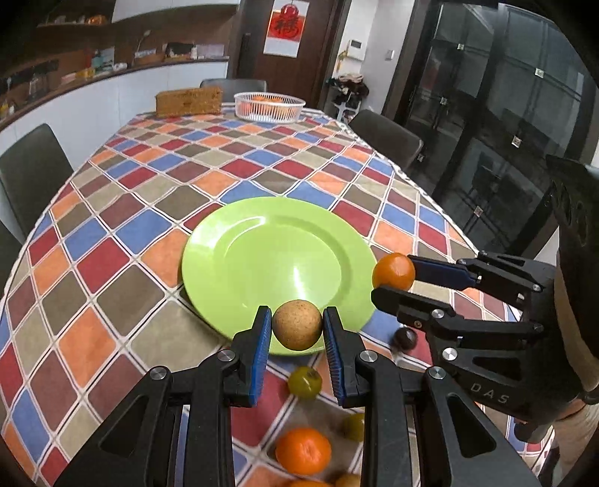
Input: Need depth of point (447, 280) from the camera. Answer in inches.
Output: Looks like 5.3 inches.
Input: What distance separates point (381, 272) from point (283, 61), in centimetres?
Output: Just about 238.2 centimetres.
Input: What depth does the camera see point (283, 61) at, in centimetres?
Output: Somewhere near 162.5 centimetres.
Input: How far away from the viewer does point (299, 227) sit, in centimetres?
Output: I'd say 30.5 centimetres.
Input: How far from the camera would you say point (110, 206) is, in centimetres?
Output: Roughly 27.6 centimetres from the viewpoint.
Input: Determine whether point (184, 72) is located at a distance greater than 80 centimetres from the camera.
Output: Yes
